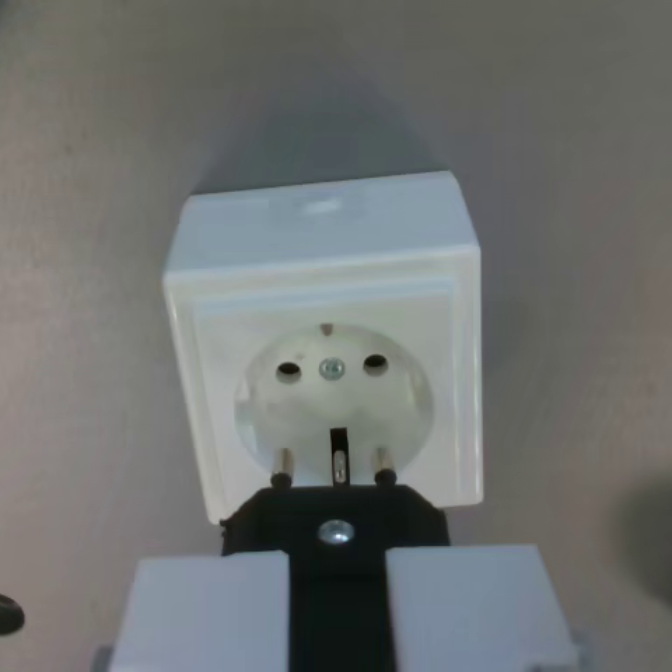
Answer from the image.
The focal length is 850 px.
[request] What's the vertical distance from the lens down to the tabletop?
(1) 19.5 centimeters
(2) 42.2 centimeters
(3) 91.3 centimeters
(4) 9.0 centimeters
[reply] (1)
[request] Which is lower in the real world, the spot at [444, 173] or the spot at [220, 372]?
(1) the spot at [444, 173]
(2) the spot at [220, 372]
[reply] (1)
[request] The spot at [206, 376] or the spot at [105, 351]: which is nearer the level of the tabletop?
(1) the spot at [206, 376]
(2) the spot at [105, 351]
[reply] (2)
